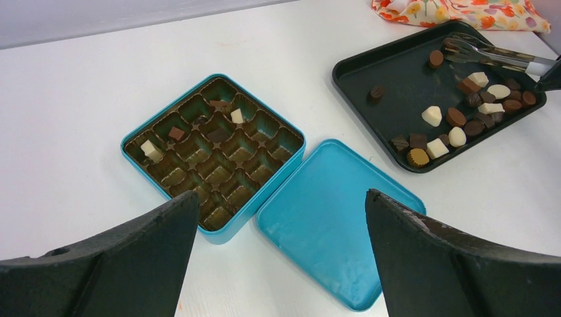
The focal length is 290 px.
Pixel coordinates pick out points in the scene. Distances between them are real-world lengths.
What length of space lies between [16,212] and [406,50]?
0.69 m

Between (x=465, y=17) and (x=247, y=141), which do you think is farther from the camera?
(x=465, y=17)

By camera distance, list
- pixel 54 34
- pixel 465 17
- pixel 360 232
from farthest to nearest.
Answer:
pixel 465 17 → pixel 54 34 → pixel 360 232

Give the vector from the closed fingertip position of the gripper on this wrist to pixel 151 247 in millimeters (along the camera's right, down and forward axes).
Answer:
(-43, 11, -54)

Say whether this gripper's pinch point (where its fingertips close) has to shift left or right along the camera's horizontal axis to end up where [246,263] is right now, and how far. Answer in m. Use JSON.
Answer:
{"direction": "left", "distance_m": 0.047}

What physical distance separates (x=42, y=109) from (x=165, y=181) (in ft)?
0.82

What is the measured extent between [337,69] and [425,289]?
0.46 m

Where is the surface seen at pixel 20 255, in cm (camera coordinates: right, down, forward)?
(-32.8, 11.9, 35.0)

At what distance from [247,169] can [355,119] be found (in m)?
0.20

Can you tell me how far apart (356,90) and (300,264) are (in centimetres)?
31.2

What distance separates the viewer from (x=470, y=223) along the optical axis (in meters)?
0.41

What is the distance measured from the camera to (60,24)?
516 mm

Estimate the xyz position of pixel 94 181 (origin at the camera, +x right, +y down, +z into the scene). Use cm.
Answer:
(-26.9, 3.1, 40.0)

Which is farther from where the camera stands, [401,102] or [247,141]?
[401,102]

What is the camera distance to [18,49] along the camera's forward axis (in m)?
0.50

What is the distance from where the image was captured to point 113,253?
74 mm

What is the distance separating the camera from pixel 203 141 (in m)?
0.41

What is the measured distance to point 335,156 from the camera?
44.1cm

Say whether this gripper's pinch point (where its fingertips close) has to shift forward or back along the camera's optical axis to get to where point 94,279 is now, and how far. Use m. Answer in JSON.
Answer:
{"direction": "back", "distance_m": 0.083}

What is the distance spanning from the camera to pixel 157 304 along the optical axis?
0.10 meters

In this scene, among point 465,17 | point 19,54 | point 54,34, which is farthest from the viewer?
point 465,17

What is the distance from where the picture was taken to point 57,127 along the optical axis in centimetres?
43.5

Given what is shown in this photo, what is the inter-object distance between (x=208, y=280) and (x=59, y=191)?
9.59 inches

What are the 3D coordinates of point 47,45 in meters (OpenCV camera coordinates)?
(-0.425, -0.205, 0.505)

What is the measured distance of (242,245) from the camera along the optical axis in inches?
14.74

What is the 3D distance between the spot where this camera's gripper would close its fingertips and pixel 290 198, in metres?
0.26

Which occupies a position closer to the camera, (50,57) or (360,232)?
(360,232)
